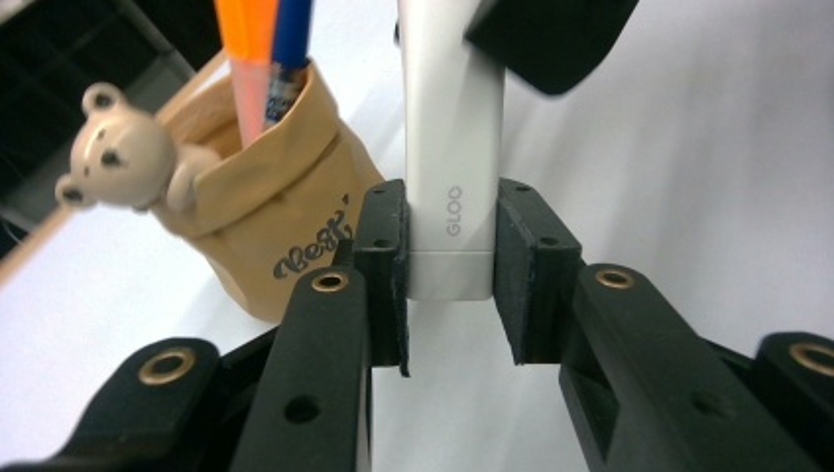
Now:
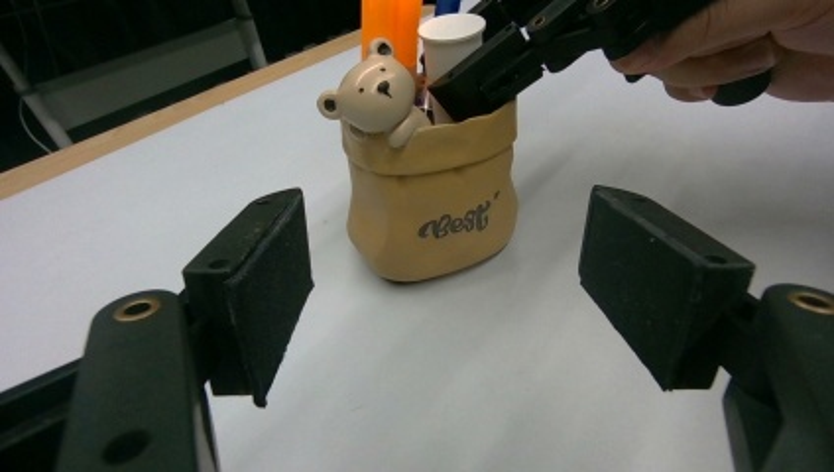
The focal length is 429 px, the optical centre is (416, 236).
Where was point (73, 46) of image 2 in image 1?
[25, 145]
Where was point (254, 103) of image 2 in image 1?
hidden
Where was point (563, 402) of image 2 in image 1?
[479, 418]
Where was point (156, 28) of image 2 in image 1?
hidden
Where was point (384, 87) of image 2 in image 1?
[110, 156]
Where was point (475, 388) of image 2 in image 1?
[384, 430]
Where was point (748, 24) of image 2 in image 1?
out of view
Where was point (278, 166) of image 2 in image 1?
hidden
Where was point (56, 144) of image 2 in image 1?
hidden
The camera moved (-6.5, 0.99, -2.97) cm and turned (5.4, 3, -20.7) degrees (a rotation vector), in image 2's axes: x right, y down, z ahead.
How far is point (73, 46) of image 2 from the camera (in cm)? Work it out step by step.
Match in image 1: (25, 145)
Lens distortion: small
With the camera's turn undone = (25, 145) rotated by (-5.4, -3, 20.7) degrees = (48, 45)
Shift in x = 48 - 73 = -25 px
Pixels from centre = 48 - 416 = -368 px
Depth = (focal length * move right - pixels from centre * move ahead) / shift = (429 * (-6.5) - (-368) * (-2.97)) / (-25) = (-2788.5 - 1092.96) / (-25) = -3881.46 / (-25) = 155.3 cm
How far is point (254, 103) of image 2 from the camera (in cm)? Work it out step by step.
Match in image 1: hidden, so can't triangulate
Estimated depth ~ 38.4 cm
